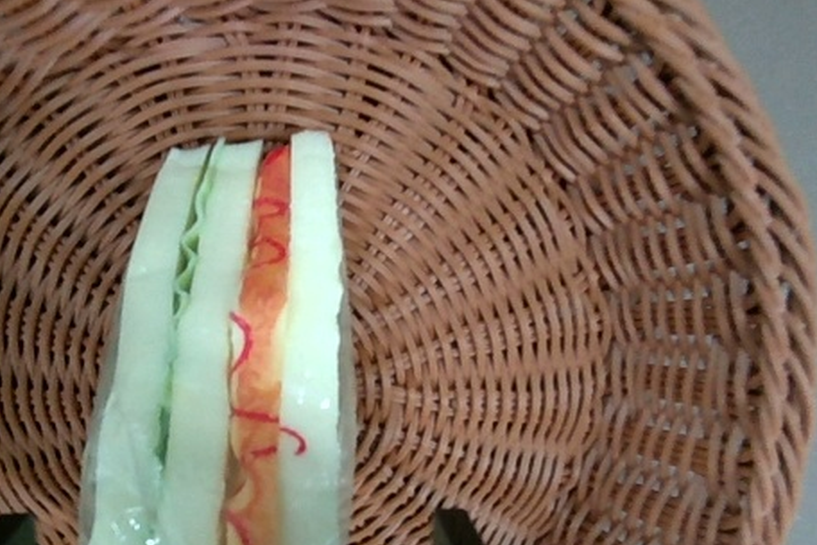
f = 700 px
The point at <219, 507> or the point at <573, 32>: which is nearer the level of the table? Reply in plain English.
The one that's lower is the point at <573, 32>.

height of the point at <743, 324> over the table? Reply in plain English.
Measured up from the table, the point at <743, 324> is at 5 centimetres.

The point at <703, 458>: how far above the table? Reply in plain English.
Relative to the table, the height of the point at <703, 458> is 4 centimetres.

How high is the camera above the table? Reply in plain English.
The camera is 23 centimetres above the table.

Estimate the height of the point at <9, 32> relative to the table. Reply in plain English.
Relative to the table, the height of the point at <9, 32> is 3 centimetres.

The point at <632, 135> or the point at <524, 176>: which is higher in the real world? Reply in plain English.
The one that's higher is the point at <632, 135>.

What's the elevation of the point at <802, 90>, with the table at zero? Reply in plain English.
The point at <802, 90> is 0 centimetres above the table.

